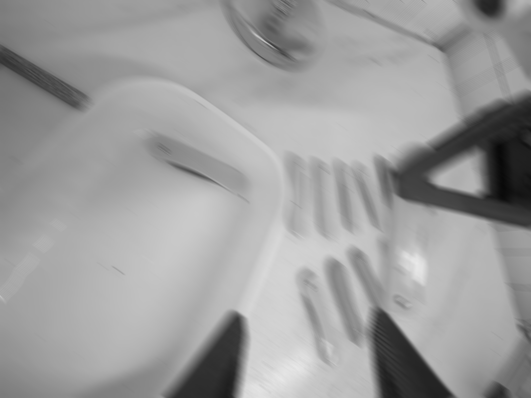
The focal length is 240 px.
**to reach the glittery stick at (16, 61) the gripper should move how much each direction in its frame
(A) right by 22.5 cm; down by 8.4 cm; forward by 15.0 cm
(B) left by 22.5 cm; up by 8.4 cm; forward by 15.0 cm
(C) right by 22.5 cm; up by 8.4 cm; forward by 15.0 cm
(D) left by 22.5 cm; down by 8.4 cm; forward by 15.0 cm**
(B)

